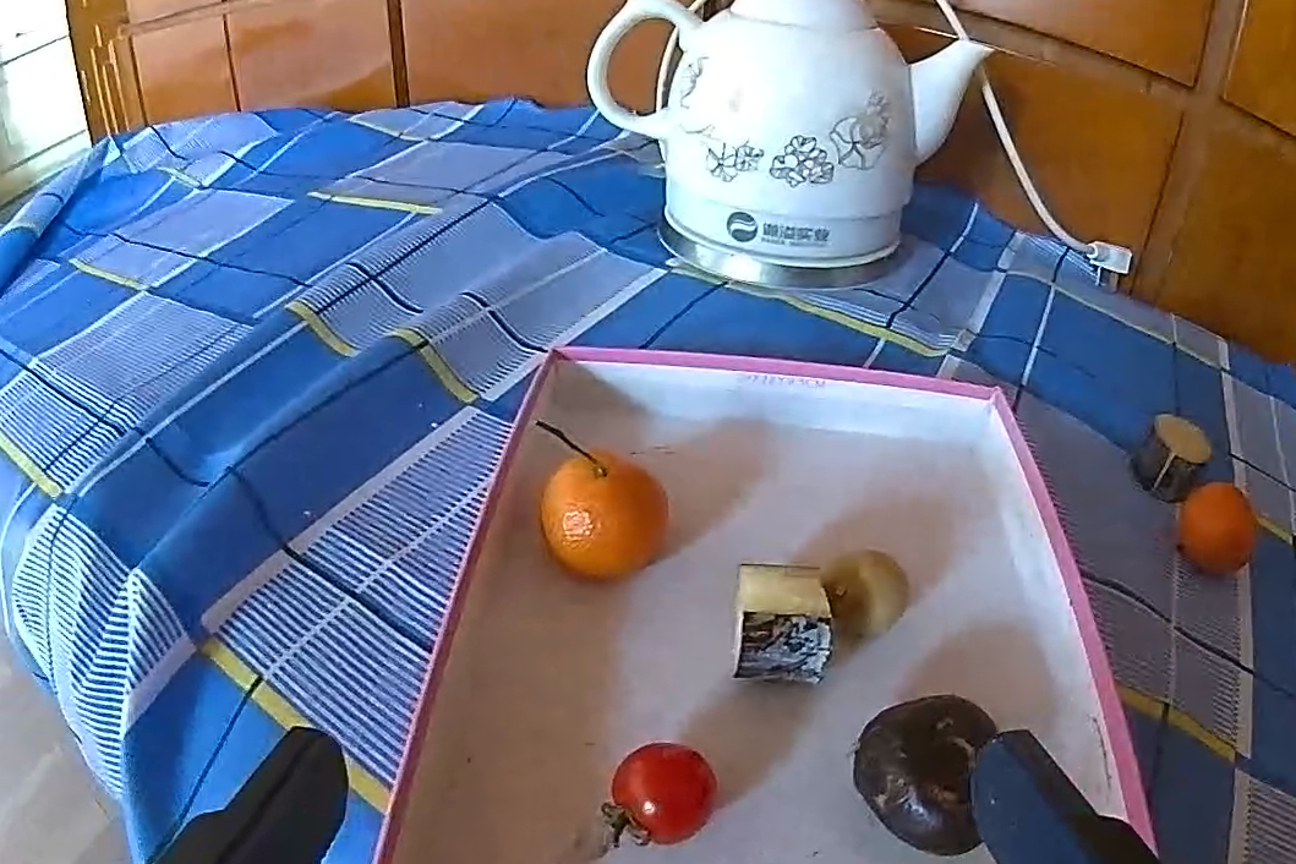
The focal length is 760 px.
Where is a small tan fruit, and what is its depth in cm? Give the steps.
Pixel: (863, 584)
Edge pixels: (856, 552), (880, 633)
Size in the image = √((880 - 856)² + (633 - 552)²) = 84 px
True size ≈ 2.6 cm
Depth = focal length × true size / size in the image = 760 × 2.6 / 84 = 23.5 cm
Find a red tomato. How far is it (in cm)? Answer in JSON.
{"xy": [666, 788], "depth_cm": 17.0}
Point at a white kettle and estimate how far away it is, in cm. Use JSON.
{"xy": [796, 130], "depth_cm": 34.6}
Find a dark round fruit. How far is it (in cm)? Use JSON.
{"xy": [918, 749], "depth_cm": 17.5}
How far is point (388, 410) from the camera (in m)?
0.30
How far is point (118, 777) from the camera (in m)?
0.21
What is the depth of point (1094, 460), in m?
0.30
